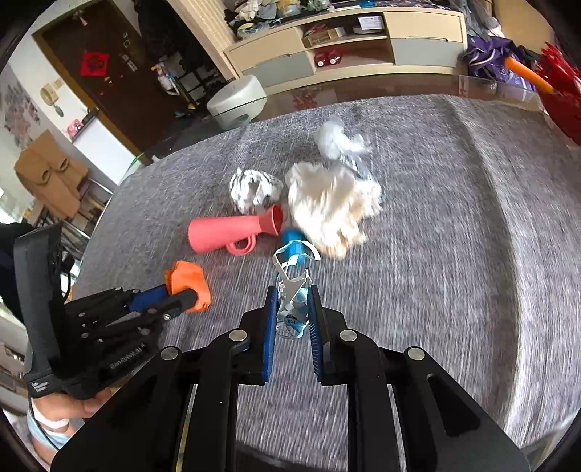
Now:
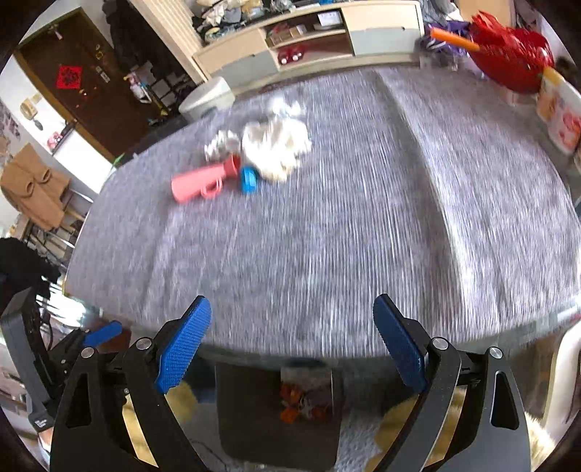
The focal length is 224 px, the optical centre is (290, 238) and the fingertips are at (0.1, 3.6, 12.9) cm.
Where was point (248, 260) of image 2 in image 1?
[289, 367]
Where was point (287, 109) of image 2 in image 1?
[347, 144]
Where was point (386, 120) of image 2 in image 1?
[470, 183]
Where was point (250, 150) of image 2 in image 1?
[300, 211]
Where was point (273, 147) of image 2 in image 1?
[334, 214]
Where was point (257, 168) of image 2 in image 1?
[306, 234]
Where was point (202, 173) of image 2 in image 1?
[230, 222]
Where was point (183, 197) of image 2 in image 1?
[204, 249]
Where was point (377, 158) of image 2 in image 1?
[462, 247]
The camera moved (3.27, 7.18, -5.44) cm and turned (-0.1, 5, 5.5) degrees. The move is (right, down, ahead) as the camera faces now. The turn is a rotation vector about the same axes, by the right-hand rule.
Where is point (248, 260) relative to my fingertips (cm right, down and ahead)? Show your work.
Same point in image 1: (289, 367)
Lens distortion: too large to triangulate
Depth ≈ 19.6 cm
Right of the camera = (x − centre x) × depth ÷ focal length = (248 − 290) × 19.6 ÷ 224 = -3.7 cm
Down from the camera = (y − centre y) × depth ÷ focal length = (260 − 238) × 19.6 ÷ 224 = 1.9 cm
Offset = (right, down, depth) − fingertips = (-3.7, 1.9, 19.6) − (0.1, 3.6, 12.9) = (-3.8, -1.7, 6.7) cm
If I closed now, would that point be between the fingertips? no
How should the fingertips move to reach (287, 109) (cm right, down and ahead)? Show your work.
Same point in image 1: (347, 144)
Lens distortion: too large to triangulate
Depth ≈ 25.4 cm
Right of the camera ≈ -0.3 cm
Down from the camera ≈ -16.6 cm
Offset = (right, down, depth) − fingertips = (-0.3, -16.6, 25.4) − (0.1, 3.6, 12.9) = (-0.4, -20.2, 12.5) cm
If I closed now, would that point be between the fingertips? no
